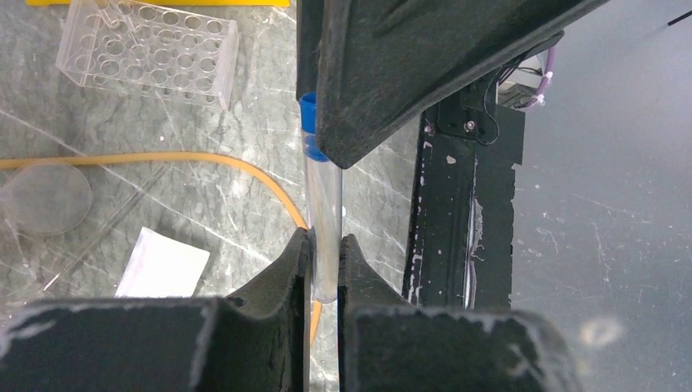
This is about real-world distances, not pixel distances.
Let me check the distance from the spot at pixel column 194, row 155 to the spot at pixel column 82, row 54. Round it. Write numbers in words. fourteen centimetres
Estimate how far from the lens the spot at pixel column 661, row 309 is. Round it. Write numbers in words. forty-two centimetres
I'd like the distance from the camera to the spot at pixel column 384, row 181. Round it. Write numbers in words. thirty-seven centimetres
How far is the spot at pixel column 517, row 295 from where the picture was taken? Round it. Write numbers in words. thirty-eight centimetres
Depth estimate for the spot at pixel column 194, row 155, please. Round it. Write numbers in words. thirty-two centimetres
